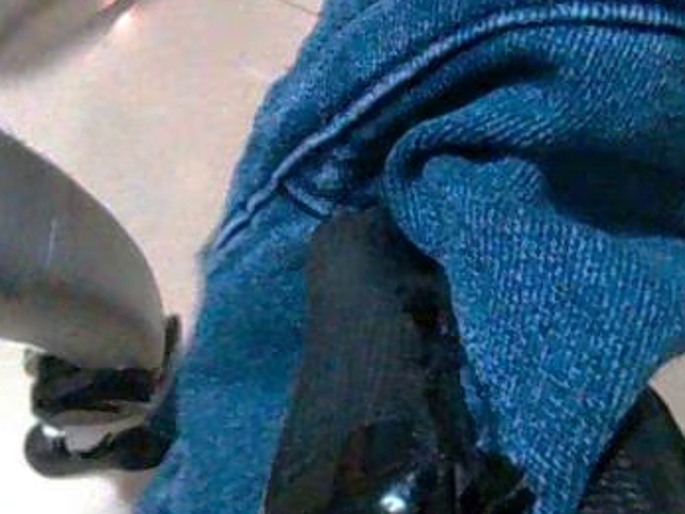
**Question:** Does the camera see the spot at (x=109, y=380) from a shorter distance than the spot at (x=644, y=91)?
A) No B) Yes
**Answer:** A)

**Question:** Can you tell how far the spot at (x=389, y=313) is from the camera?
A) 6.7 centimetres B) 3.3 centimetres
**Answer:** A)

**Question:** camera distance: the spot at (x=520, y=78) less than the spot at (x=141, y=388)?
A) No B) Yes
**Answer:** B)

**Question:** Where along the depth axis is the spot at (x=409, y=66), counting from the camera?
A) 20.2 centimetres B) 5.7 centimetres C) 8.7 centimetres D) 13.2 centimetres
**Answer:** C)

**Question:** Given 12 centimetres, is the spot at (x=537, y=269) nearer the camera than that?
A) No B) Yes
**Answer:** B)

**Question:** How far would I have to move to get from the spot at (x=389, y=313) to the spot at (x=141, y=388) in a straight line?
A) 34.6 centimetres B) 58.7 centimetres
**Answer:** B)

